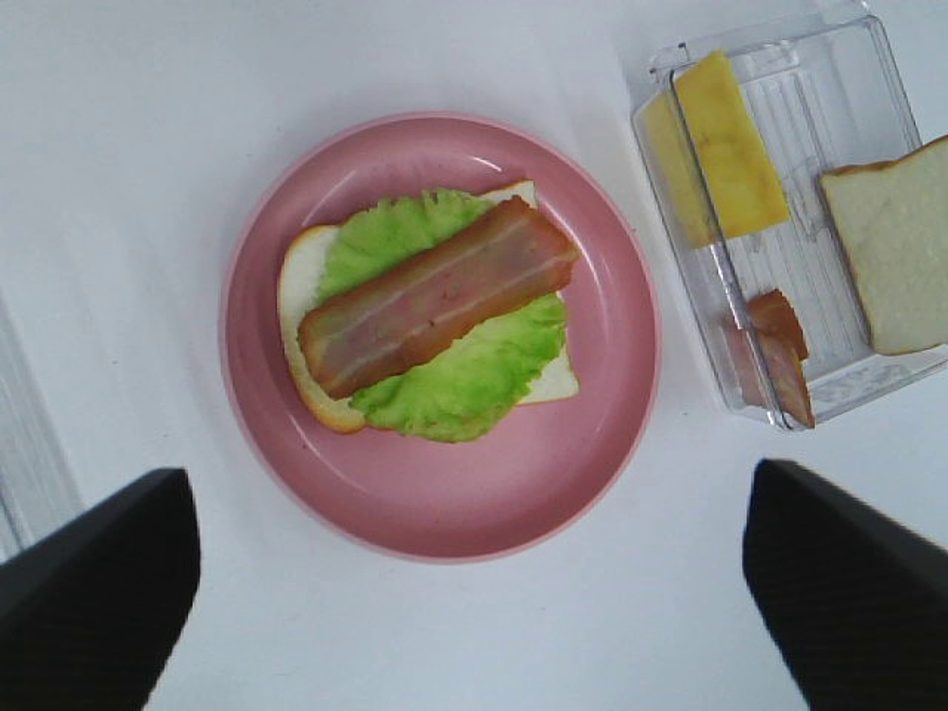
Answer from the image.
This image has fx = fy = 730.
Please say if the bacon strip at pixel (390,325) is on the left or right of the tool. Left.
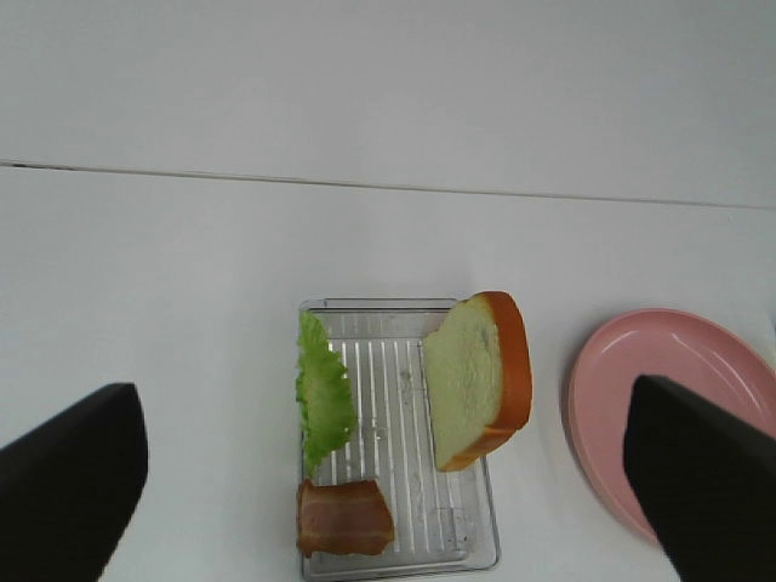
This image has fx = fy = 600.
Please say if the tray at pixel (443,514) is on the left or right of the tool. Right.
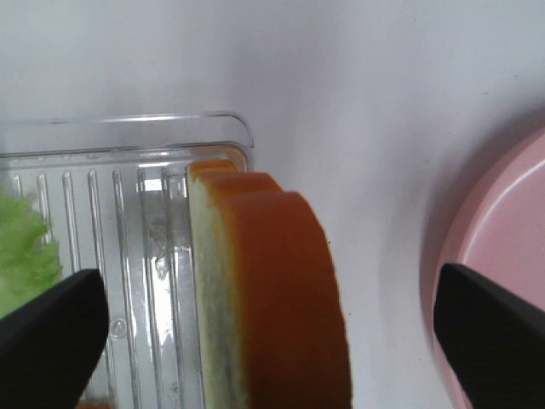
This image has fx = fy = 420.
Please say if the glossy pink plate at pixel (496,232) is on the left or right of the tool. Right.
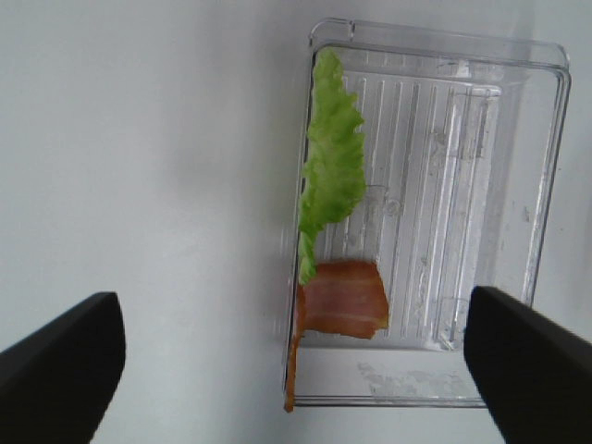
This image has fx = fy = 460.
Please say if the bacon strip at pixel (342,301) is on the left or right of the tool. Right.
